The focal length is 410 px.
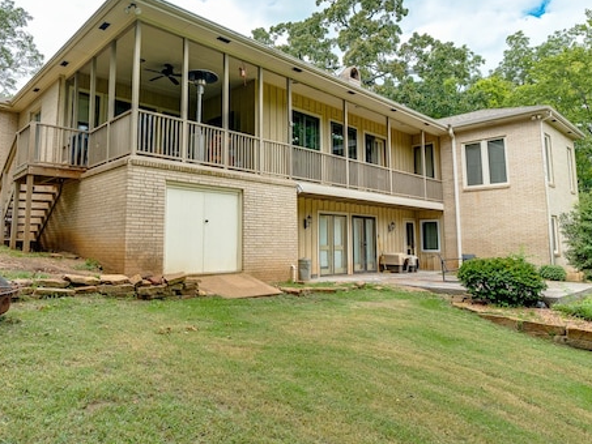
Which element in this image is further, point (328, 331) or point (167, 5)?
point (167, 5)

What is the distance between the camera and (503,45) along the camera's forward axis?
31.2 metres

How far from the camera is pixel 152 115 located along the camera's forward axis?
8.21 meters

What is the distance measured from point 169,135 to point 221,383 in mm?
6323

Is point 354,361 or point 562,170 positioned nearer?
point 354,361

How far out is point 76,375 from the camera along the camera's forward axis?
327 cm

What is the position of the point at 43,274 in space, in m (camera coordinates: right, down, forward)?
(-4.03, 0.84, 6.29)

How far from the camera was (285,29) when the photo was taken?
90.1ft

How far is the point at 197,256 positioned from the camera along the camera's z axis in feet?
28.4

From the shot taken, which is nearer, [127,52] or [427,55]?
[127,52]

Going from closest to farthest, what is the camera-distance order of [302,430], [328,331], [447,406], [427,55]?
[302,430] → [447,406] → [328,331] → [427,55]

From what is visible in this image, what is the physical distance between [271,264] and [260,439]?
7.26 meters

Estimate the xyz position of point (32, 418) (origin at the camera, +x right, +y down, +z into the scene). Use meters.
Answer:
(-1.68, 1.24, 2.55)

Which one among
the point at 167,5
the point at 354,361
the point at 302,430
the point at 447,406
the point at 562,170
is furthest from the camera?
the point at 562,170

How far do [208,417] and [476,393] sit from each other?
2596mm

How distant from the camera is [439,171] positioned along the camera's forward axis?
17.2 meters

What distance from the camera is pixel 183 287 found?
7.13 metres

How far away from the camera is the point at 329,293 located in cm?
912

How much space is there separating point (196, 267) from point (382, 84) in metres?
22.1

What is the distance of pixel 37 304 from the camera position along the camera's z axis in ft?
17.1

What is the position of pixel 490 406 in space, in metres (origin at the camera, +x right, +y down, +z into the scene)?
(1.66, 1.58, 3.91)

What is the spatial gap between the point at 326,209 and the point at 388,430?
34.4 feet

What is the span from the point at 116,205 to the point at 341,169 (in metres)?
7.28
